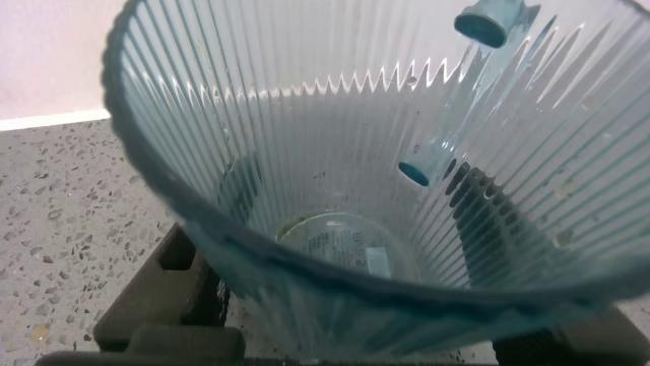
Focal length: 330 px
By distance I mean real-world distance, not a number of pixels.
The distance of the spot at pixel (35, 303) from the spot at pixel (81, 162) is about 2.6 inches.
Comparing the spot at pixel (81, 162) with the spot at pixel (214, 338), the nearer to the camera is the spot at pixel (214, 338).
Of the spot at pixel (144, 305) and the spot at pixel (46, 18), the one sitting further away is the spot at pixel (46, 18).
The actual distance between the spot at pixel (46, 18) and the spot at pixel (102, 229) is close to 3.6 inches.
